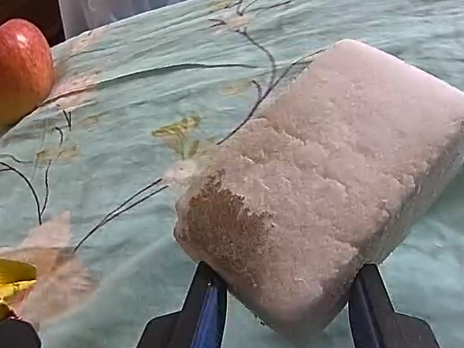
Would the robot find the white foam block at 318,188 narrow enough for its fingers, which open to 30 mm?
no
Is it left or right that the white foam block at 318,188 needs to move in order to be horizontally centred in the image?
left
